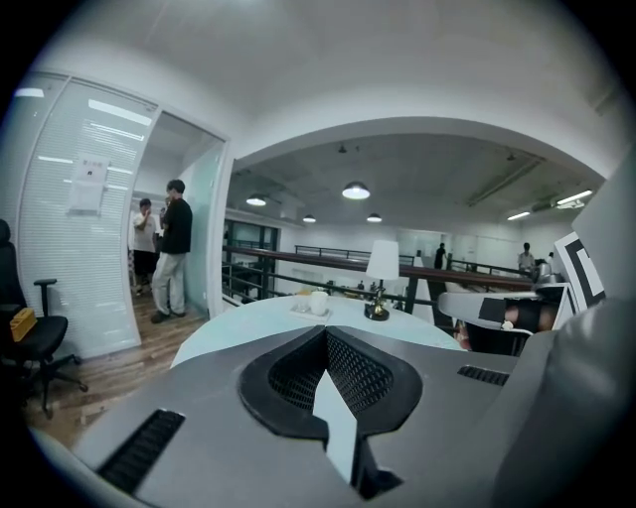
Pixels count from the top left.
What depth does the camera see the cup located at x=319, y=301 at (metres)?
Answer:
approximately 0.6 metres
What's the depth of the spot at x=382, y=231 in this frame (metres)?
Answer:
approximately 5.8 metres
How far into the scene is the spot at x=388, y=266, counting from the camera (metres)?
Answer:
approximately 0.6 metres
